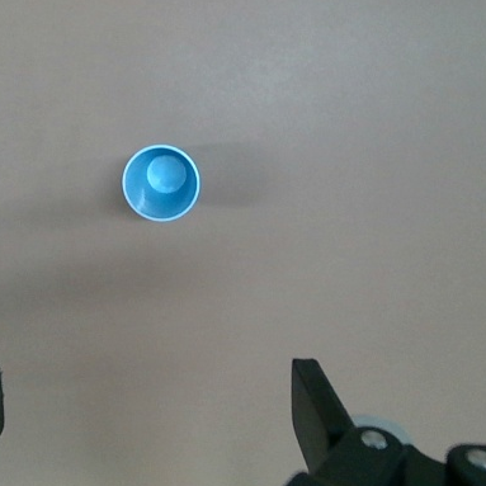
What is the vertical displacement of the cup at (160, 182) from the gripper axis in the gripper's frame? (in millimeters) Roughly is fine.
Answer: up 18 millimeters
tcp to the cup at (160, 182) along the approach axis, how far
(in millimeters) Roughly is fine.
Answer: 444 millimeters
